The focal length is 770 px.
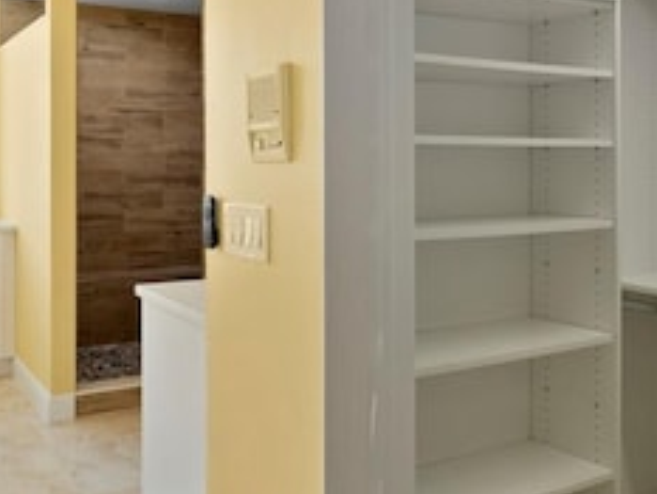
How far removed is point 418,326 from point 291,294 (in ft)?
2.38

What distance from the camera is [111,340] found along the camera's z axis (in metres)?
5.27

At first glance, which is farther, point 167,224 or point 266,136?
point 167,224

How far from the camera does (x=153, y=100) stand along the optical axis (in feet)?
17.2

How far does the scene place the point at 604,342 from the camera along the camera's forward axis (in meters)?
2.27

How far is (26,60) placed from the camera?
4.05 metres

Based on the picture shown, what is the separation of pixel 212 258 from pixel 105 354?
346 cm

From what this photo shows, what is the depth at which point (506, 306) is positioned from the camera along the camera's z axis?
8.00 feet

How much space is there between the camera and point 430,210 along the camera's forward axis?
222cm

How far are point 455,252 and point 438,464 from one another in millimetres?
595

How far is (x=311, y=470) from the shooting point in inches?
61.3

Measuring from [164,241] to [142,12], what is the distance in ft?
5.31

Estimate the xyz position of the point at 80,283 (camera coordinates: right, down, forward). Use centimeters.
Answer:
(-165, 21, 505)

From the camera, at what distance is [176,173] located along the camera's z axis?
211 inches

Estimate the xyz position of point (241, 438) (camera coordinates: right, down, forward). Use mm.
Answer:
(-211, 427, 1851)

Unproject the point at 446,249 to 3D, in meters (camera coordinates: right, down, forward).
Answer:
(0.34, -0.01, 2.29)

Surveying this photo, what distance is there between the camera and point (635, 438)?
2.91 m

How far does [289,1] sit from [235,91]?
1.03 feet

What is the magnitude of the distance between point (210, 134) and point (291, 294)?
55 centimetres
